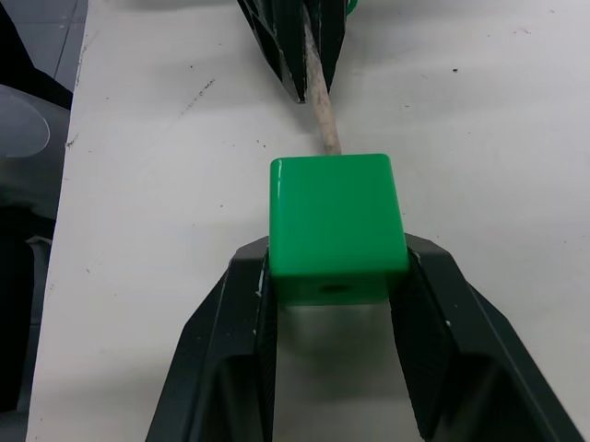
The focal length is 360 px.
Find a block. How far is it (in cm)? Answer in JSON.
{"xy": [338, 252], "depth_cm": 7.1}
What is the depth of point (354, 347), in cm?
8.6
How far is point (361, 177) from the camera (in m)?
0.079
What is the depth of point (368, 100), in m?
0.120
